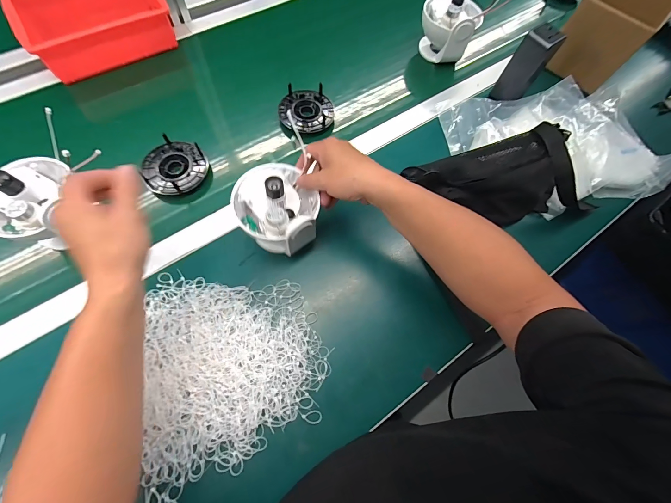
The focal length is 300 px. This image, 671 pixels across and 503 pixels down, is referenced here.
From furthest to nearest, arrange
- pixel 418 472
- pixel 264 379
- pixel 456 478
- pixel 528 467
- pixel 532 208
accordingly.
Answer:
1. pixel 532 208
2. pixel 264 379
3. pixel 418 472
4. pixel 456 478
5. pixel 528 467

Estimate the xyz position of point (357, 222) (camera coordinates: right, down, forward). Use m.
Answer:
(0.036, -0.050, 0.509)

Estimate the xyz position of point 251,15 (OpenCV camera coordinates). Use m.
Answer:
(-0.195, -0.551, 0.702)

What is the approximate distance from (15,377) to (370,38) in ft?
2.94

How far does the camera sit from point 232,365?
0.38m

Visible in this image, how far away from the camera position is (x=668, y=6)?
0.46 metres

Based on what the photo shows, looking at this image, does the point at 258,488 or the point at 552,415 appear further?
the point at 258,488

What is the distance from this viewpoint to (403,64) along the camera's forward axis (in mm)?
648

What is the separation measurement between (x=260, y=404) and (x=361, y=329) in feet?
0.54

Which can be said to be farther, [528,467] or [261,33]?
[261,33]

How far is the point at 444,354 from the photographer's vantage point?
43.2 cm

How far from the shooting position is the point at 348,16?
722mm

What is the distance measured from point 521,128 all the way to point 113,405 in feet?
2.15

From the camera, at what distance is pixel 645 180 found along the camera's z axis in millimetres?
518

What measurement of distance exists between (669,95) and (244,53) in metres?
0.90

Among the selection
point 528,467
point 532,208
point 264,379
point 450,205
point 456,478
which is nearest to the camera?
point 528,467

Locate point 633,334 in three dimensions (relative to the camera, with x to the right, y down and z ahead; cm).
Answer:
(76.5, 21.4, 77.2)

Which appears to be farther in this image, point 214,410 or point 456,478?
point 214,410

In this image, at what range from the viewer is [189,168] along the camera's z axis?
19.37 inches

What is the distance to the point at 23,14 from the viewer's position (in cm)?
51.5

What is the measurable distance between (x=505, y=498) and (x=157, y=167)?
0.57 m

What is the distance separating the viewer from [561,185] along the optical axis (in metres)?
0.46

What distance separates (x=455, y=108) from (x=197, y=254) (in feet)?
1.69
